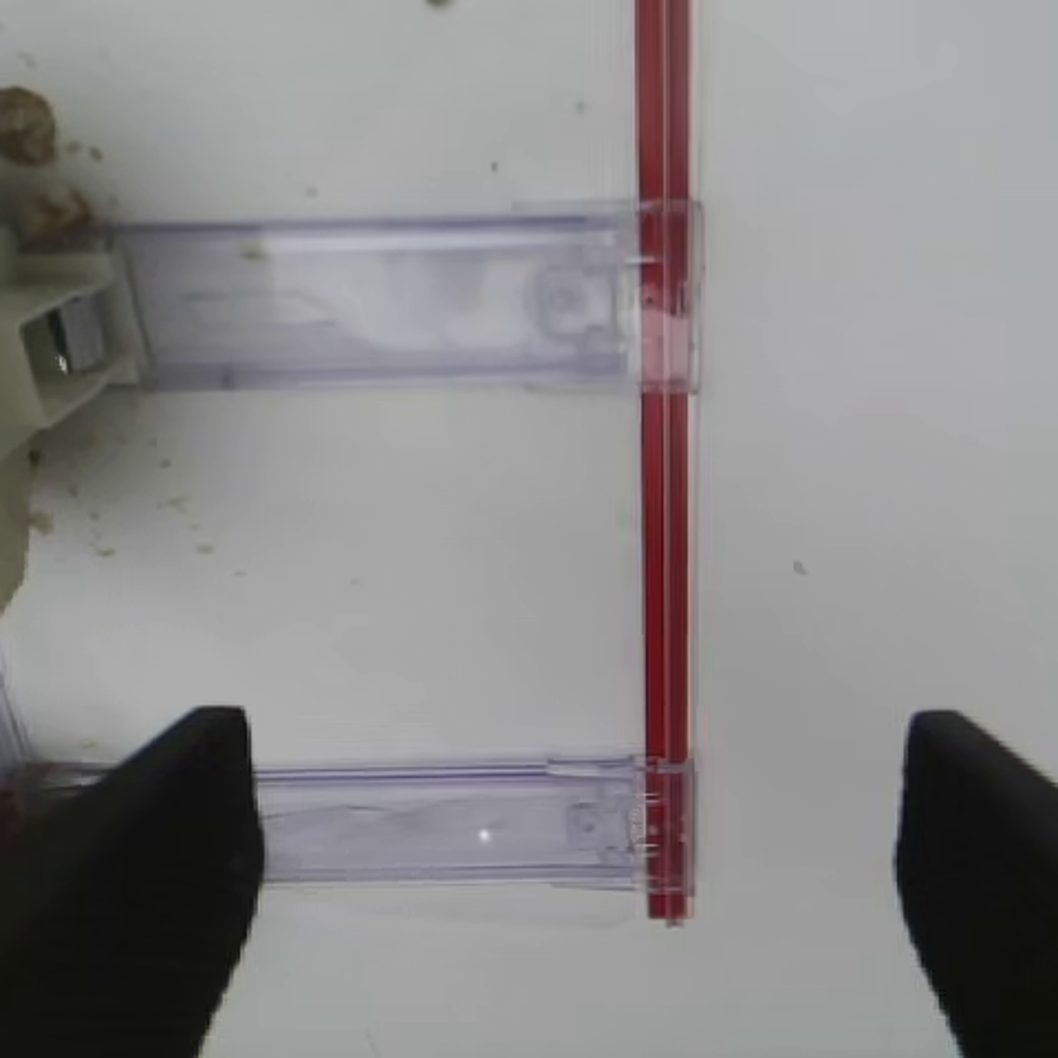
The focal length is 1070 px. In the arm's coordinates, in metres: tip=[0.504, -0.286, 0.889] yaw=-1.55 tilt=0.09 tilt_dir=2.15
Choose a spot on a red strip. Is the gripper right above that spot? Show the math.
Red strip: pixel (662, 441)
Where the gripper would land: (622, 414)
Gap right in the picture ≈ 0.009 m
Gap up in the picture ≈ -0.006 m
Picture right, in the arm's axes = (cos(yaw), sin(yaw)) = (cos(-1.55), sin(-1.55)) = (0.021, -1.000)
Picture up, in the arm's axes = (-sin(yaw), cos(yaw)) = (1.000, 0.021)
Move = gap right · picture right + gap up · picture up = 0.009 · (0.021, -1.000) + (-0.006) · (1.000, 0.021) = (-0.006, -0.009) m
Target = tip + move = (0.504, -0.286) + (-0.006, -0.009) = (0.498, -0.295) m
Length of the move = √((-0.006)² + (-0.009)²) = 0.011 m
Lined up (within 0.02 m)? 0.011 < 0.02, so yes
